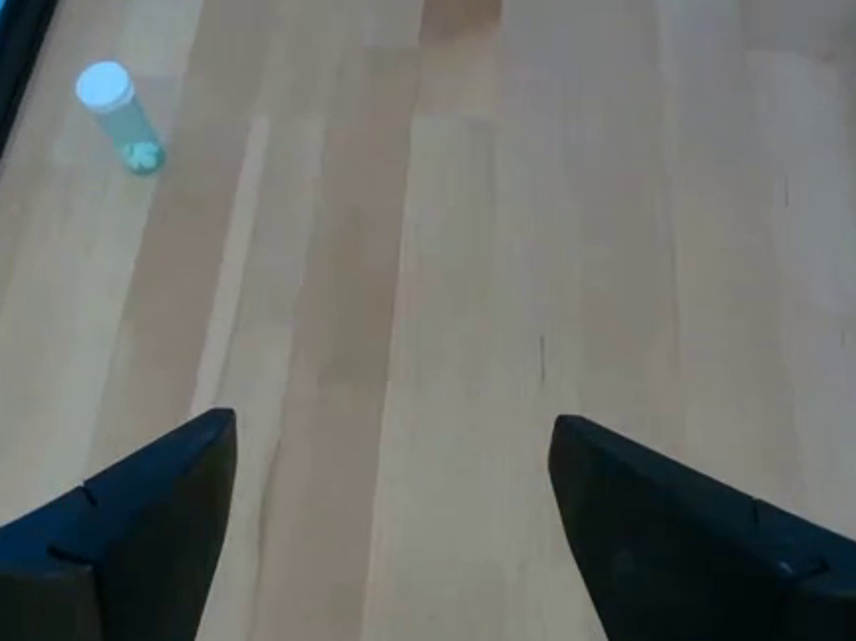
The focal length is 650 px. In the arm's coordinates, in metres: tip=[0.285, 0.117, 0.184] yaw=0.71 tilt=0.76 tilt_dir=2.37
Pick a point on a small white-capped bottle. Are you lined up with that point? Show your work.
Small white-capped bottle: at (104, 86)
Spot straight below the gripper: (397, 548)
Error right in the picture ≈ -0.138 m
Error up in the picture ≈ 0.212 m
Picture right, in the arm's axes = (cos(yaw), sin(yaw)) = (cos(0.71), sin(0.71)) = (0.758, 0.652)
Picture up, in the arm's axes = (-sin(yaw), cos(yaw)) = (-0.652, 0.758)
Move = error right * picture right + error up * picture up = -0.138 * (0.758, 0.652) + 0.212 * (-0.652, 0.758) = (-0.243, 0.071) m
Target = tip + move = (0.285, 0.117) + (-0.243, 0.071) = (0.042, 0.188) m
Distance to move = sqrt((-0.243)^2 + 0.071^2) = 0.253 m
Lined up (within 0.02 m)? 0.253 >= 0.02, so no
